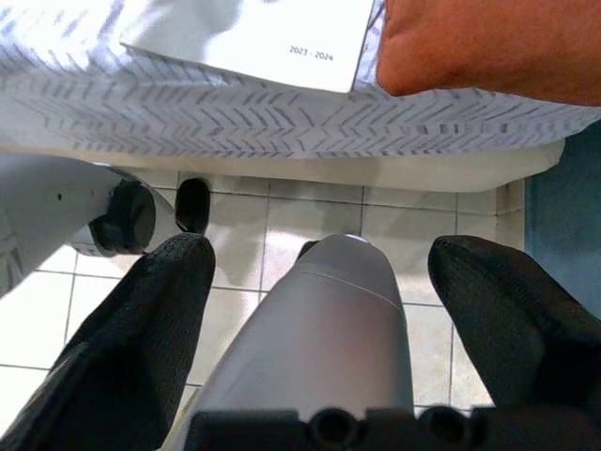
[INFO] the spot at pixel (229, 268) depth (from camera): 70.6 centimetres
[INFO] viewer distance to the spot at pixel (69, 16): 30.9 centimetres
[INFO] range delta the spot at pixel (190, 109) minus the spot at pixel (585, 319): 32.1 centimetres
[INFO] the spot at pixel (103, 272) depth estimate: 71.1 centimetres
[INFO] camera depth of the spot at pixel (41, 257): 25.9 centimetres
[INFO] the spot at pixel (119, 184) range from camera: 37.3 centimetres
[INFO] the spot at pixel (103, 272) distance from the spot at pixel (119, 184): 41.0 centimetres
